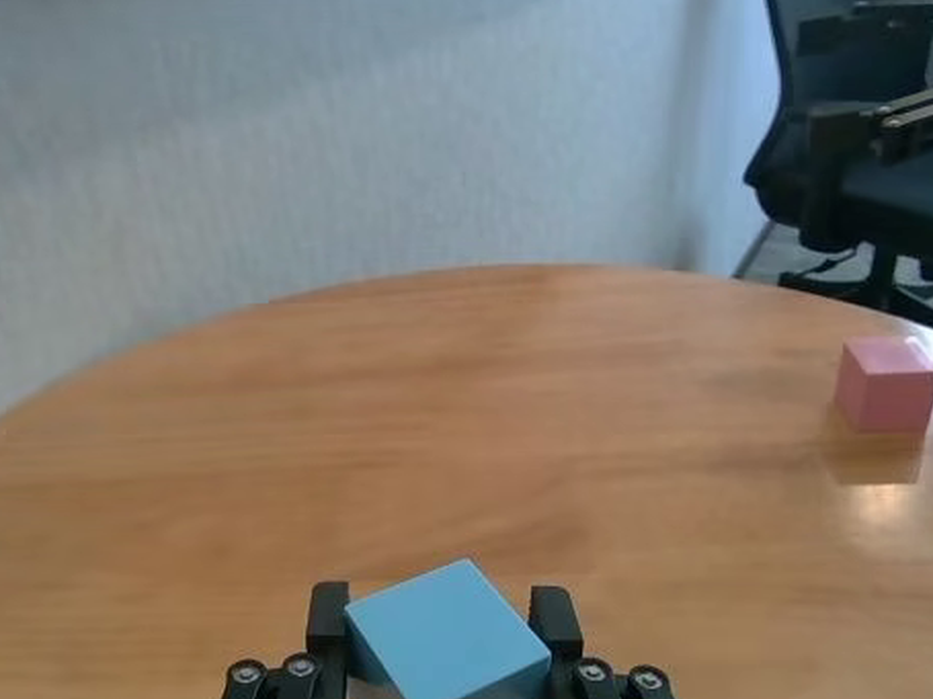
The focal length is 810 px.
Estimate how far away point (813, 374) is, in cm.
39.8
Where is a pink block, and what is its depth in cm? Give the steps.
Position in the image: (888, 380)
Edge pixels: (887, 337), (887, 431)
Size in pixels = 431 - 337 = 94 px
True size ≈ 4.3 cm
Distance = focal length · true size / size in pixels = 810 · 4.3 / 94 = 37.1 cm
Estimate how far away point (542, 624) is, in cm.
16.2
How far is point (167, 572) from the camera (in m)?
0.33
